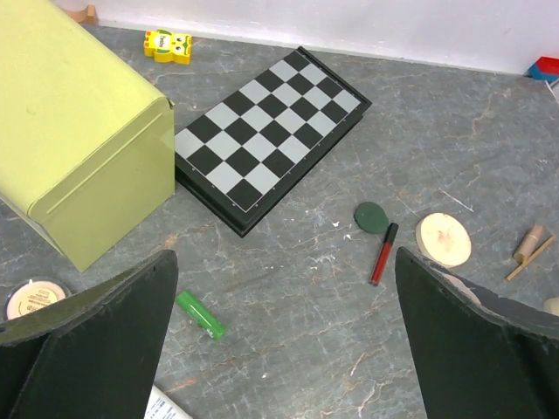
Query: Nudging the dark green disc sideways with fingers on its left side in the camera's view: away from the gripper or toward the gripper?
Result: away from the gripper
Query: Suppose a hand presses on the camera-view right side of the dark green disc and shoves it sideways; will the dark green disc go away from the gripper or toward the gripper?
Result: toward the gripper
